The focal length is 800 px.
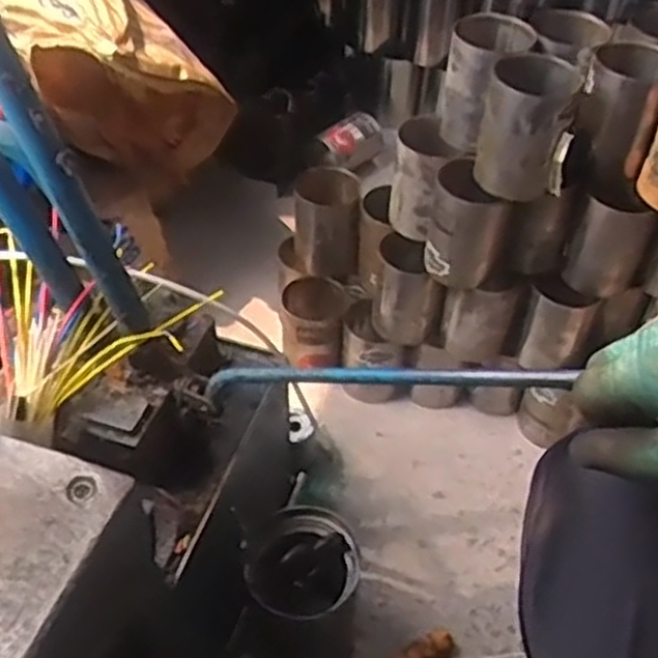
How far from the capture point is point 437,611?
94.6cm

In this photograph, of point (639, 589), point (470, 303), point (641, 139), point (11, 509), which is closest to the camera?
point (639, 589)

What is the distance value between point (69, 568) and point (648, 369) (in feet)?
1.206

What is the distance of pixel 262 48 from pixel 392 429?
75.7cm

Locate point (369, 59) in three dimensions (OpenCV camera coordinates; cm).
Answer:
(8.1, -53.6, 156.6)

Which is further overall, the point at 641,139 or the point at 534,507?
the point at 641,139

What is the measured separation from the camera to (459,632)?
933 mm

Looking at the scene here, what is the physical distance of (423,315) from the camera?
1028mm

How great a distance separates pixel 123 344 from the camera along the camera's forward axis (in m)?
0.701

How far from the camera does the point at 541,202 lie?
88.7cm

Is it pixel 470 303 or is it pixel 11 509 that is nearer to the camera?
pixel 11 509

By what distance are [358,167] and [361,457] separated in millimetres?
639

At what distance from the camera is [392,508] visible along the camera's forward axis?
1.044 m

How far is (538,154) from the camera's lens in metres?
0.828

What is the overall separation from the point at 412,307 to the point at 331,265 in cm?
16.0

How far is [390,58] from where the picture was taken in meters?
1.560

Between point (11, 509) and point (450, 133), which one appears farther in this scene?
point (450, 133)

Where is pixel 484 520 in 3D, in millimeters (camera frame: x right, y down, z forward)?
(202, 248, 1033)

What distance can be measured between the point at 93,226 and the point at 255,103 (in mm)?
887

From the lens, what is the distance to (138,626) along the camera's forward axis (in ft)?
2.783

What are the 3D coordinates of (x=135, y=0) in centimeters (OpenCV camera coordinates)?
(-27.5, -46.7, 113.5)

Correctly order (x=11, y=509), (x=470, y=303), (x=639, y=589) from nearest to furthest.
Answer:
(x=639, y=589), (x=11, y=509), (x=470, y=303)

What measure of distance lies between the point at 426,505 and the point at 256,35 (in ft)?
2.927
